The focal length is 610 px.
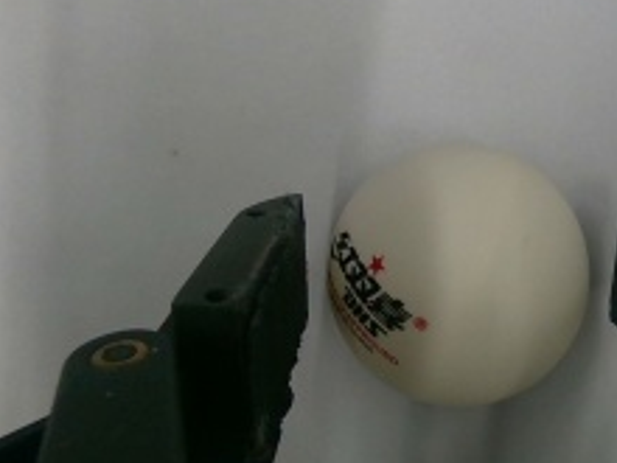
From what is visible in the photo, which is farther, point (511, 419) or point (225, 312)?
point (511, 419)

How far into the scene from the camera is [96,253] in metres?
0.13

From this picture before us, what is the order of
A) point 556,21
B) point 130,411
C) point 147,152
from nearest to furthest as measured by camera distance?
point 130,411 → point 556,21 → point 147,152

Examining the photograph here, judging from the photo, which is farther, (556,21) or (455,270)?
(556,21)

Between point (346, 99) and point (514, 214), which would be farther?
point (346, 99)

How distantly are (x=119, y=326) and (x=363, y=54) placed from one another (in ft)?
0.24

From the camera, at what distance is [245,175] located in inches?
4.66

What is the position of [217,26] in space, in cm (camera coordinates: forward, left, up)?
(11.5, 1.7, 3.8)

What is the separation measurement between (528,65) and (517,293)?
0.06 m

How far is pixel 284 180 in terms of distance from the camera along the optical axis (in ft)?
0.38

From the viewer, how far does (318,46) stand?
0.365 feet

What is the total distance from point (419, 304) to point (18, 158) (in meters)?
0.09

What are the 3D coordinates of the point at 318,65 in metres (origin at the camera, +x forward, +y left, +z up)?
(0.112, -0.002, 0.031)

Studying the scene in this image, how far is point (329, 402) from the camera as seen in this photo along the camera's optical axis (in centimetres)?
12.2

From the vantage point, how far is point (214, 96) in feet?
0.38

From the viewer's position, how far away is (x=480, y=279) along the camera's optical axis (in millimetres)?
66

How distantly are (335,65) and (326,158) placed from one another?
17 mm

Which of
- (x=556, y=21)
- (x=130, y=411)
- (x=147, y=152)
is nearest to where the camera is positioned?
(x=130, y=411)

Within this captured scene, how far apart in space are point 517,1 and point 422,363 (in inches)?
2.75

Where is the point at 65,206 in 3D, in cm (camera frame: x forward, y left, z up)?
(12.7, 4.6, 0.5)

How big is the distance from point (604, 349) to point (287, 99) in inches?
3.00

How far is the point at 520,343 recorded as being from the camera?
0.07 metres

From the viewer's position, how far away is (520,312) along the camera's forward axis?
66mm
